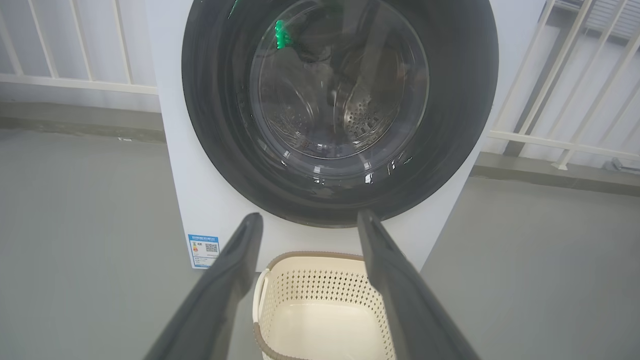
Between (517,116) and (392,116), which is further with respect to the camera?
(517,116)

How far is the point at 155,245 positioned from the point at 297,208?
17.93 inches

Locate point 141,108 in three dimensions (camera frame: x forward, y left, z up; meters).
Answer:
(1.192, 0.884, 0.356)

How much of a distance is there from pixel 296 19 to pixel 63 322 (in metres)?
0.710

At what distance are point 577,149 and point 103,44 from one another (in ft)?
7.798

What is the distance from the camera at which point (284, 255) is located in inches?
20.50

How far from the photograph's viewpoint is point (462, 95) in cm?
38.1

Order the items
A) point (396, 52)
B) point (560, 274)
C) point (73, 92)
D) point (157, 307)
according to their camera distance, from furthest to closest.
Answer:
point (73, 92)
point (560, 274)
point (157, 307)
point (396, 52)

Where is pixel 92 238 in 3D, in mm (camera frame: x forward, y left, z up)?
(649, 618, -160)

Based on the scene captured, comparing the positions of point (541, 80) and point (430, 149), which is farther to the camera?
point (541, 80)

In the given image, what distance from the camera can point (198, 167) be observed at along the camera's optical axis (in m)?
0.455

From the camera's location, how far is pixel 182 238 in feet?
2.238

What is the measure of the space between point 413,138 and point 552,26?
4.228 feet

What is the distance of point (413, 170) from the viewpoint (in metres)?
0.439

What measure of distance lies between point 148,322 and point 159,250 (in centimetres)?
19.8

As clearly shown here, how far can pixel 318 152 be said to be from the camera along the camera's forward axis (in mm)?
479

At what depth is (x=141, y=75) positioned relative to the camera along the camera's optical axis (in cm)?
104.2

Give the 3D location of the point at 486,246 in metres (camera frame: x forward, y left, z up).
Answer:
(0.806, -0.539, -0.217)

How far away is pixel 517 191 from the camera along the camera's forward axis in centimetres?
116.1

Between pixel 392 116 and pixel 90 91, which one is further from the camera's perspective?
pixel 90 91

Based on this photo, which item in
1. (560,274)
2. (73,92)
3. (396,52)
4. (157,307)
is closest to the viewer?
(396,52)

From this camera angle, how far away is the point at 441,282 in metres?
0.662

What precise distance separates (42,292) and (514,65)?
102.8cm
